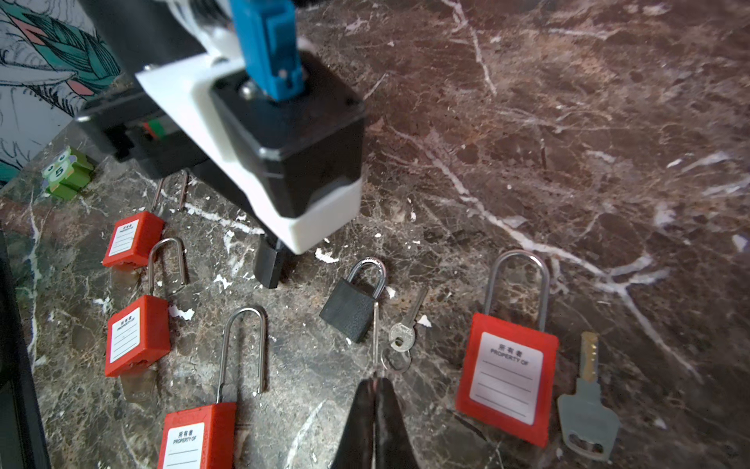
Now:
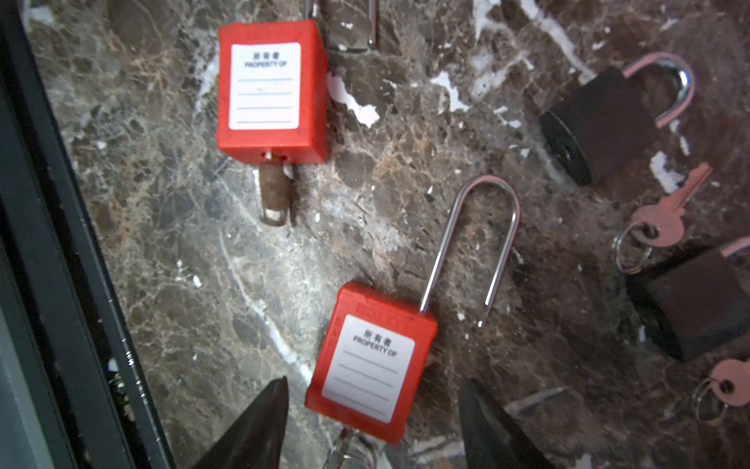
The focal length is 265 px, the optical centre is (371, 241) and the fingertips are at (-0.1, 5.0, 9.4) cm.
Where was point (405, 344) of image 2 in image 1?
[199, 427]
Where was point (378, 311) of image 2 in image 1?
[184, 416]
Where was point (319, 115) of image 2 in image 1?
[160, 330]
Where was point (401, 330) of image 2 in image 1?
[196, 420]
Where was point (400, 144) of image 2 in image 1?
[205, 318]
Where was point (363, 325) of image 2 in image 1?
[177, 430]
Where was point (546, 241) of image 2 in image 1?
[283, 321]
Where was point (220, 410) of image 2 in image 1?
out of view
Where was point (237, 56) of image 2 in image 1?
[114, 328]
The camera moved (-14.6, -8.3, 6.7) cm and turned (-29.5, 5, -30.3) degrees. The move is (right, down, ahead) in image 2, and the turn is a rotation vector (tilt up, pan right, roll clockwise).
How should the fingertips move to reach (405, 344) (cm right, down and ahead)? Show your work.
In image 1: (199, 427)
Lens distortion: small
Corrected for the turn = (199, 427) rotated by (29.5, -5, 30.3) degrees = (153, 173)
Parallax in x = 153 − 405 = -252 px
Pixels from centre = 153 − 371 = -218 px
Depth = (focal length × move right − pixels from centre × move ahead) ÷ parallax = (265 × (-14.6) − (-218) × 6.7) ÷ (-252) = (-3869 − (-1460.6)) ÷ (-252) = -2408.4 ÷ (-252) = 9.6 cm
Right of the camera ≈ 1.2 cm
Down from the camera ≈ 3.5 cm
From the fingertips = (right, down, depth) − fingertips = (1.2, 3.5, 9.6) − (-0.1, 5.0, 9.4) = (1.3, -1.5, 0.2) cm
If I closed now, would that point be between the fingertips? maybe
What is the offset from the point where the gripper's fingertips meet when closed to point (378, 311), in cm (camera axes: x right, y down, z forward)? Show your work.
In image 1: (184, 416)
Lens distortion: small
Corrected for the turn = (184, 416) rotated by (29.5, -5, 30.3) degrees = (139, 156)
Parallax in x = 139 − 378 = -239 px
Pixels from centre = 139 − 371 = -232 px
Depth = (focal length × move right − pixels from centre × move ahead) ÷ parallax = (265 × (-14.6) − (-232) × 6.7) ÷ (-239) = (-3869 − (-1554.4)) ÷ (-239) = -2314.6 ÷ (-239) = 9.7 cm
Right of the camera ≈ 0.3 cm
Down from the camera ≈ 2.4 cm
From the fingertips = (right, down, depth) − fingertips = (0.3, 2.4, 9.7) − (-0.1, 5.0, 9.4) = (0.4, -2.6, 0.3) cm
If I closed now, would that point be between the fingertips? no
